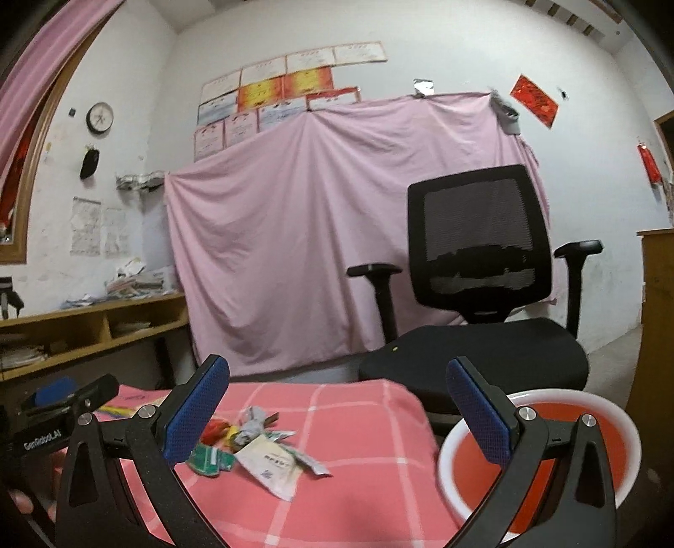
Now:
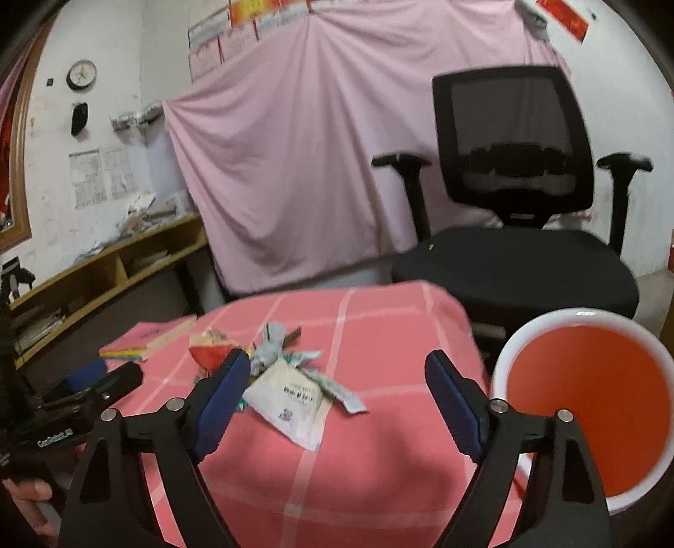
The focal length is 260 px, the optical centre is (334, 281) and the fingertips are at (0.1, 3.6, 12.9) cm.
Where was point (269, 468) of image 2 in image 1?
[252, 511]
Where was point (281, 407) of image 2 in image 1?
[263, 469]
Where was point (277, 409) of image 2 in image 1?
[260, 469]
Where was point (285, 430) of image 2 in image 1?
[266, 484]
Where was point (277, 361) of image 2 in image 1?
[259, 436]
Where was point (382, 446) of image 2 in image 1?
[344, 501]
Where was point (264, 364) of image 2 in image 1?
[249, 437]
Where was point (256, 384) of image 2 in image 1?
[243, 450]
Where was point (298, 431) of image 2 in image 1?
[276, 486]
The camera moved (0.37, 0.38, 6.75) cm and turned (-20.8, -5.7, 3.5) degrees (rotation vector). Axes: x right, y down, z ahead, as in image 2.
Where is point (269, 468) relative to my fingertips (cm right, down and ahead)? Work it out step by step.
Same point in image 1: (252, 511)
Lens distortion: too large to triangulate
Estimated depth ≈ 13.3 cm
Right of the camera ≈ -4.3 cm
Down from the camera ≈ 12.2 cm
From the fingertips = (right, down, depth) - fingertips = (-4.3, 12.2, 13.3) - (0.1, 3.6, 12.9) = (-4.4, 8.6, 0.4) cm
Would the fingertips close on that exact spot? no
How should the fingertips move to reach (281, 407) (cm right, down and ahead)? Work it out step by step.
Same point in image 1: (263, 469)
Lens distortion: too large to triangulate
Estimated depth ≈ 17.0 cm
Right of the camera ≈ -3.9 cm
Down from the camera ≈ 9.2 cm
From the fingertips = (right, down, depth) - fingertips = (-3.9, 9.2, 17.0) - (0.1, 3.6, 12.9) = (-4.0, 5.6, 4.1) cm
Would the fingertips close on that exact spot? no
